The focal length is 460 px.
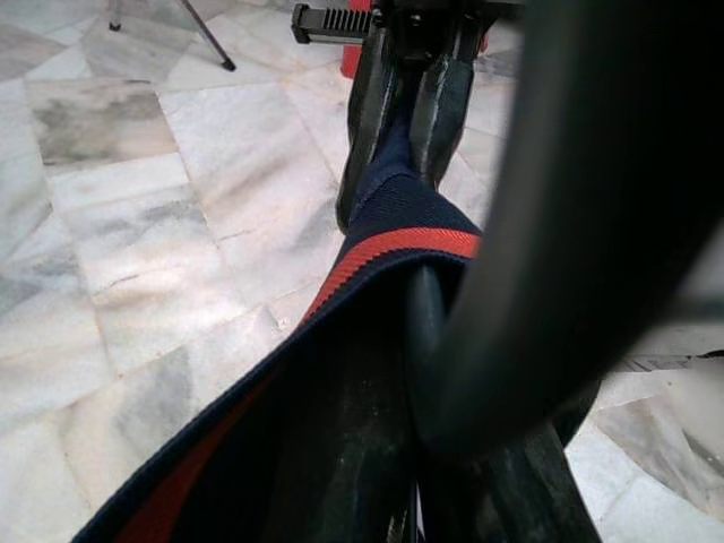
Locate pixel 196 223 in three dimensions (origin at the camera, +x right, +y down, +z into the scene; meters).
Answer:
(-0.368, -0.096, 0.979)

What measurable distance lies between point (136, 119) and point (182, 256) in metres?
0.432

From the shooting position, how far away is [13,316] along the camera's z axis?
86.3 cm

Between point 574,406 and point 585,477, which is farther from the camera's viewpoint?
point 585,477

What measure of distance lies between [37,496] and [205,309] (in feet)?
1.274

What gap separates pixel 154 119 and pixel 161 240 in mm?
364

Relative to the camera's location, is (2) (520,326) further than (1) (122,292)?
No

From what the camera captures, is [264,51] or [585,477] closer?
[585,477]

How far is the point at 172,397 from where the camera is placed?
0.801 metres

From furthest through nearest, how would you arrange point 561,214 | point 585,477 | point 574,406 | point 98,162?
point 98,162, point 585,477, point 574,406, point 561,214

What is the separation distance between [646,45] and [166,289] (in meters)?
0.956

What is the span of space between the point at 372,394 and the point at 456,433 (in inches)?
0.52

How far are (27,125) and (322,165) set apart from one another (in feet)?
2.385

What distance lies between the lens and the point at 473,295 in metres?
0.073

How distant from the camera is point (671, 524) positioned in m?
0.770

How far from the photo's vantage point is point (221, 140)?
1095 mm

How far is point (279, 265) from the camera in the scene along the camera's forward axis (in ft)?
3.085

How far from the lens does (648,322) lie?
2.60 inches

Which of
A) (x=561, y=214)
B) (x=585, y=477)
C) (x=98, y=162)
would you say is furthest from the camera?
(x=98, y=162)

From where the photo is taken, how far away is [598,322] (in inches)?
2.50

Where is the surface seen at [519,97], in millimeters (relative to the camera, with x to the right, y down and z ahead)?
(21, -23, 62)

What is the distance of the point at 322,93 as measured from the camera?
1184 millimetres

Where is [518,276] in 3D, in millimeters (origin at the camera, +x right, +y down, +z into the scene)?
(22, 1, 65)
